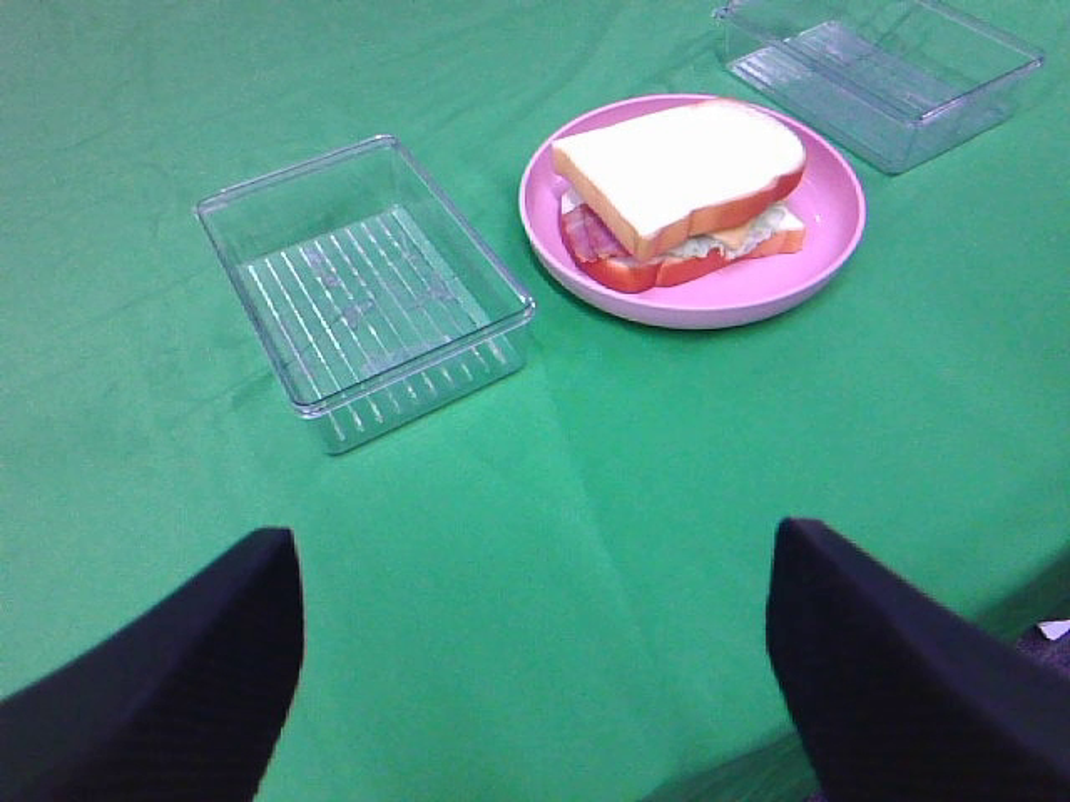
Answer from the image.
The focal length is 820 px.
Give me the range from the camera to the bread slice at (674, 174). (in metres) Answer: About 0.489 metres.
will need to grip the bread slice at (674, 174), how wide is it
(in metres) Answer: About 0.135 metres.
